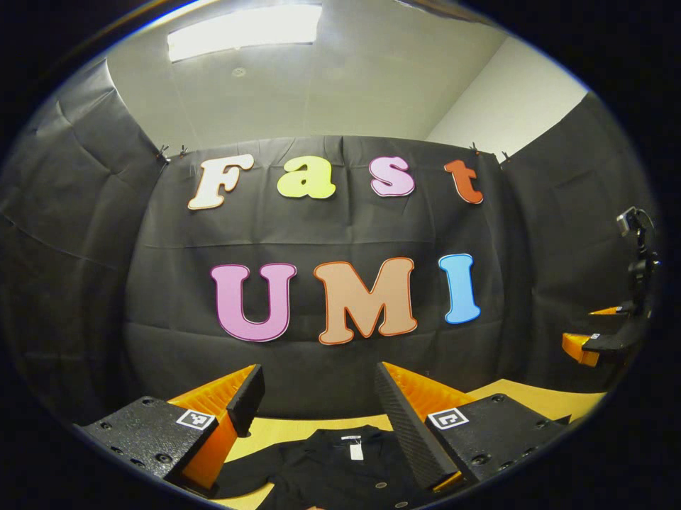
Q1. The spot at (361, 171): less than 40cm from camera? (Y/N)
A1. N

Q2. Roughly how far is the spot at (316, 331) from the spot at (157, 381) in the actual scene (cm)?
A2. About 70.1cm apart.

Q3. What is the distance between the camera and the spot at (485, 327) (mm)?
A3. Close to 728mm.

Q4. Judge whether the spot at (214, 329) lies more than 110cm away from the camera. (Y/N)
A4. N

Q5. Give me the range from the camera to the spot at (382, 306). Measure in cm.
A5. Its depth is about 70.3cm.

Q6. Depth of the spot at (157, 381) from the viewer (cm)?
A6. It's roughly 51.1cm from the lens.

